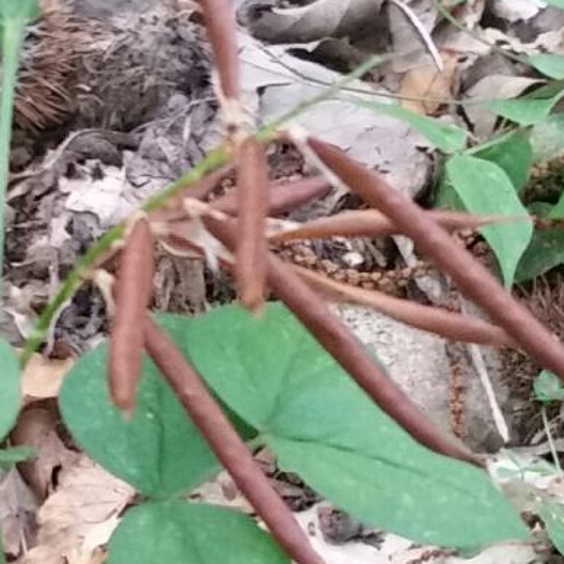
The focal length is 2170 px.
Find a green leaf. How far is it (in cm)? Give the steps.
Position in the image: (343, 433)
Opposite edges: (193, 319), (488, 544)
Size in pixels = √((488 - 193)² + (544 - 319)²) = 371 px
Physical size ≈ 6.0 cm
Depth = focal length × physical size / size in pixels = 2170 × 6.0 / 371 = 35.1 cm
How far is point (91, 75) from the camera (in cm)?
62.6
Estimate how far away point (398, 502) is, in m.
0.337
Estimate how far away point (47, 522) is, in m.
0.559
